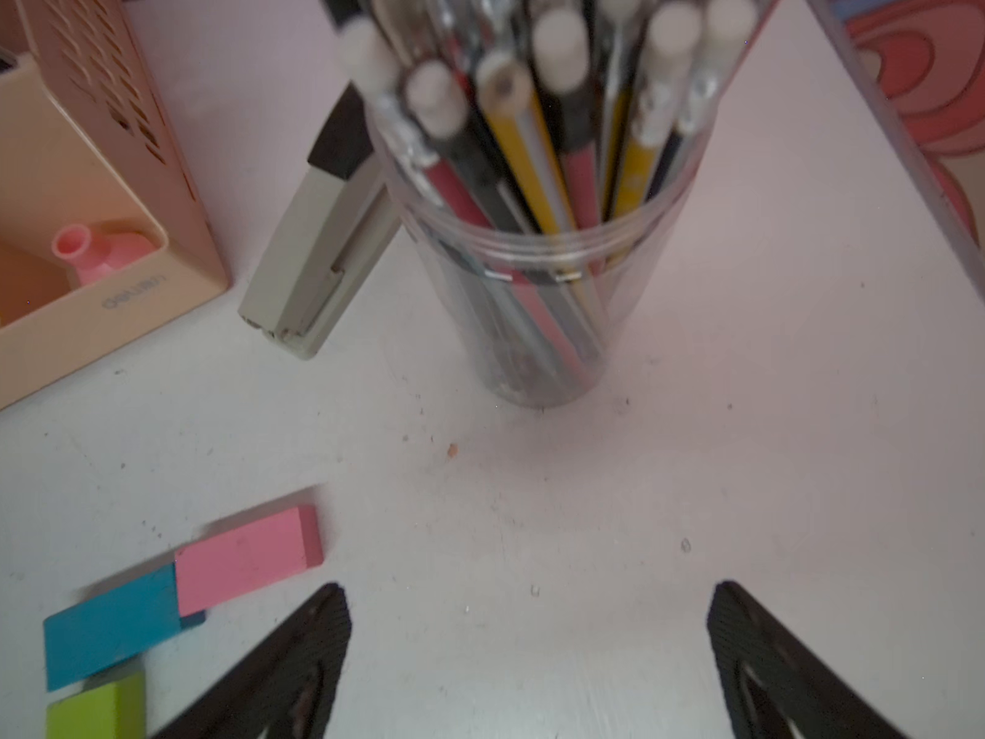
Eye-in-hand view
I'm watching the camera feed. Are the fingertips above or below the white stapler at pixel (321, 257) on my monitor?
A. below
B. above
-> A
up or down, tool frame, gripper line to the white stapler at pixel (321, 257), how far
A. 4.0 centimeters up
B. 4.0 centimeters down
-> A
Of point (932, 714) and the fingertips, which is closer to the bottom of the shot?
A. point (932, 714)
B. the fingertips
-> A
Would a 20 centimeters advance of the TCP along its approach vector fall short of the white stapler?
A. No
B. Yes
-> A
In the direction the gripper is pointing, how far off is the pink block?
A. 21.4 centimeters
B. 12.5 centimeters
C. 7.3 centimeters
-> C
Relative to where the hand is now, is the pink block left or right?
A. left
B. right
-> A
